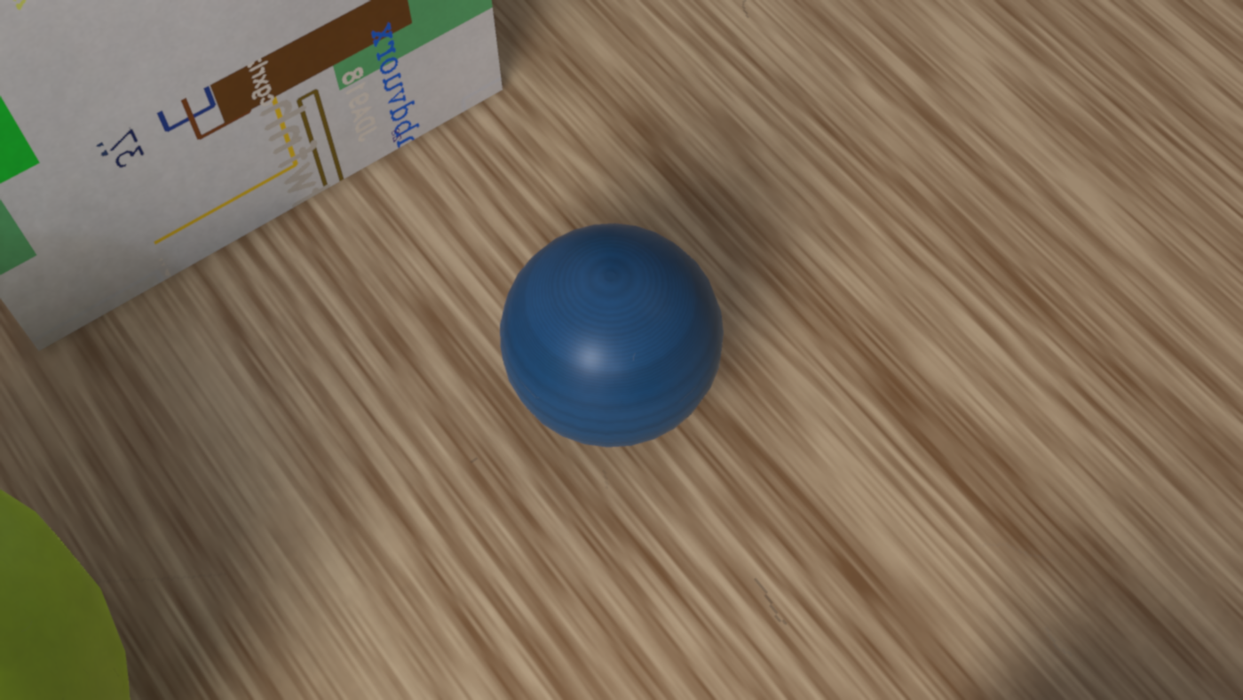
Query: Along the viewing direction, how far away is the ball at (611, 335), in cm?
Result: About 20.7 cm from the camera.
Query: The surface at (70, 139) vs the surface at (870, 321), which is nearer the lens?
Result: It looks like the surface at (70, 139) is nearer.
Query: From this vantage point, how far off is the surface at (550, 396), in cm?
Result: 21.2 cm from the camera.
